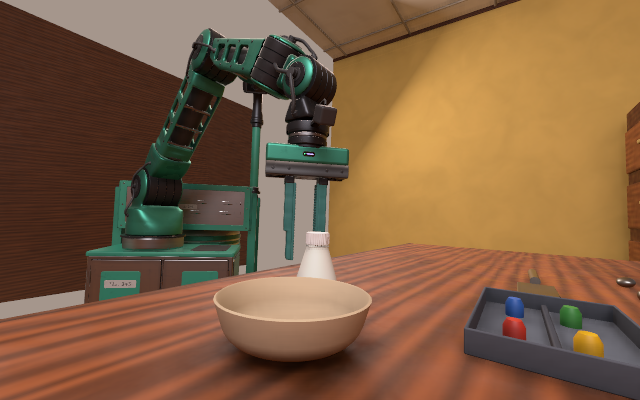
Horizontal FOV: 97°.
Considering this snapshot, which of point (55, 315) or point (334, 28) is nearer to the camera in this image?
point (55, 315)

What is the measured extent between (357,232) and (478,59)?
2.128 metres

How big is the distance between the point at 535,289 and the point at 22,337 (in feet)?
2.126

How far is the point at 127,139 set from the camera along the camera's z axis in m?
3.487

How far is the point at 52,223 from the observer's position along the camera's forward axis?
2.918 m

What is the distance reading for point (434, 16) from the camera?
2.854 m

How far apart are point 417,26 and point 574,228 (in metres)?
2.412

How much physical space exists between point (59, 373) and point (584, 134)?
313.9 centimetres

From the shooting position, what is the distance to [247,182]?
5.045 meters

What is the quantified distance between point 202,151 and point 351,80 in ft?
8.007

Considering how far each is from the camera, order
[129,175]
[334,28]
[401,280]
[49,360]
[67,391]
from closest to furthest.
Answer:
1. [67,391]
2. [49,360]
3. [401,280]
4. [334,28]
5. [129,175]

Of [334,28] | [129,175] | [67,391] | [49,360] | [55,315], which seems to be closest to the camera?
[67,391]

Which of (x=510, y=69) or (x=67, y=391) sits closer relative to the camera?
(x=67, y=391)

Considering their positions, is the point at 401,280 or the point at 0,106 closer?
the point at 401,280

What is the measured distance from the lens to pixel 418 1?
104.92 inches

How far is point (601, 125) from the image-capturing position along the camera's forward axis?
2.203m

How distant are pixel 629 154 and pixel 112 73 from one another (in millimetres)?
4934

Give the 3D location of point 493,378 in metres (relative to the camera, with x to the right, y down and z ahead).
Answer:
(0.124, 0.128, 0.203)

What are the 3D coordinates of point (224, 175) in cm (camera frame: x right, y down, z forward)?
(-156.4, -40.1, 464.7)

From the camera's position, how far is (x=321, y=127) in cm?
43.5

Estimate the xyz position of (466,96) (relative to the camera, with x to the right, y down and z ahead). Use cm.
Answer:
(142.6, -100.7, 276.2)

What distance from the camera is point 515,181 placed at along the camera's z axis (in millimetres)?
2492

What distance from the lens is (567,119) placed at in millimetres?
2321
